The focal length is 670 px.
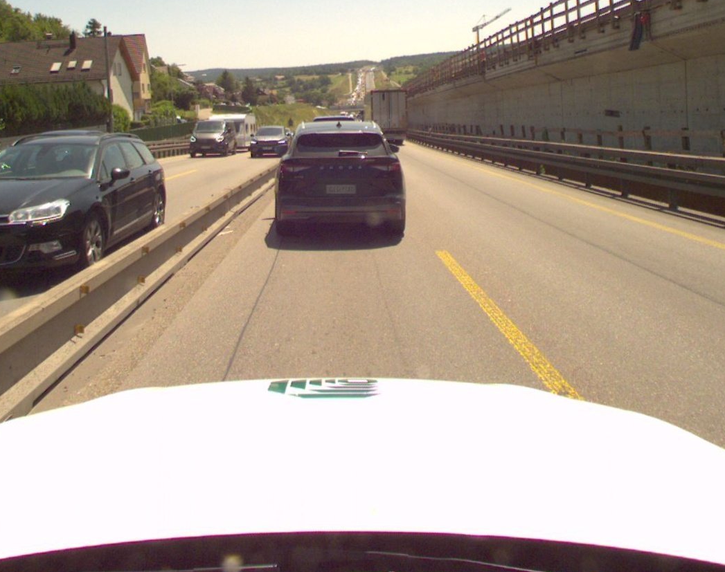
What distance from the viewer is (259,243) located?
8745mm

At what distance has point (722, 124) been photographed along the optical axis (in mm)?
17219

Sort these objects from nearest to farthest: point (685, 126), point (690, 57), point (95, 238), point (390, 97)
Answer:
point (95, 238), point (685, 126), point (690, 57), point (390, 97)

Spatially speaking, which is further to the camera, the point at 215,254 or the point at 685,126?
the point at 685,126

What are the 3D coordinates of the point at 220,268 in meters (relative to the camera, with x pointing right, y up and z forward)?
(-1.57, 0.21, 7.38)

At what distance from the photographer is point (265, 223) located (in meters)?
10.7

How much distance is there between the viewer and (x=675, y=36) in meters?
16.9

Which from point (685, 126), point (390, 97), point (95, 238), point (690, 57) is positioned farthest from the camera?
point (390, 97)

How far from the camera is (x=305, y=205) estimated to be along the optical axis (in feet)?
28.0

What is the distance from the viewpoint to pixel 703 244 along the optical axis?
8732 mm

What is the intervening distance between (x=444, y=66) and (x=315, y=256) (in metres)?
46.7

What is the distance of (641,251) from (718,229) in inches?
89.0

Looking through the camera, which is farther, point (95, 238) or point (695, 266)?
point (95, 238)

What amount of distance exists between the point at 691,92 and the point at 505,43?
1500 cm

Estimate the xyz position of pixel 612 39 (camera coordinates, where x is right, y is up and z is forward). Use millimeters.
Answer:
(7708, 7516, 20237)

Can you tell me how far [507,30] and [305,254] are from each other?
27048 millimetres

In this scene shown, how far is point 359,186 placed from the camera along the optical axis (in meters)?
8.52

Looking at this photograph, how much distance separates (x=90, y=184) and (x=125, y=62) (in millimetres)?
68924

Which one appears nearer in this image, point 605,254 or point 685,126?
point 605,254

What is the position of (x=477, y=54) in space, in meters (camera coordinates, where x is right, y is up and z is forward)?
(6.60, 13.07, 37.37)

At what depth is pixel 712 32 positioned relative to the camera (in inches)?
613

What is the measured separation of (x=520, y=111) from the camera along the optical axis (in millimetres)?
34656

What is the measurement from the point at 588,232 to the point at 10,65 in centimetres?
6678
